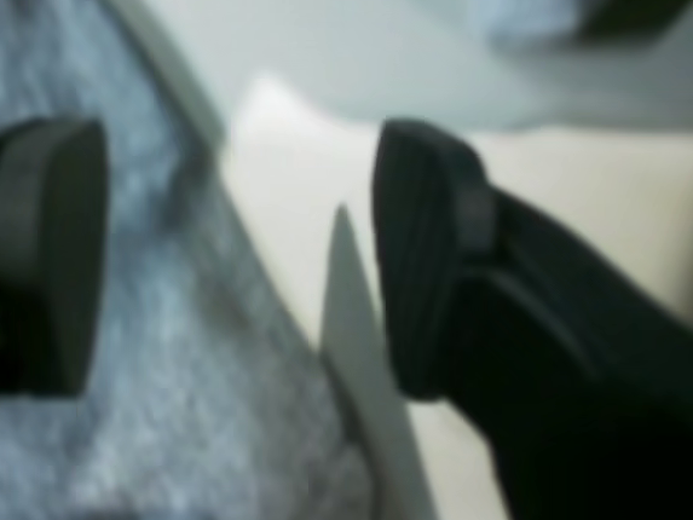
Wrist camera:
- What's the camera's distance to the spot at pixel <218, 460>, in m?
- about 0.146 meters
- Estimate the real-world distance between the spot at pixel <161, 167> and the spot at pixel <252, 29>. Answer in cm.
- about 3.6 centimeters
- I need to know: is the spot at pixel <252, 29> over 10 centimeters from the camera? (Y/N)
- Y
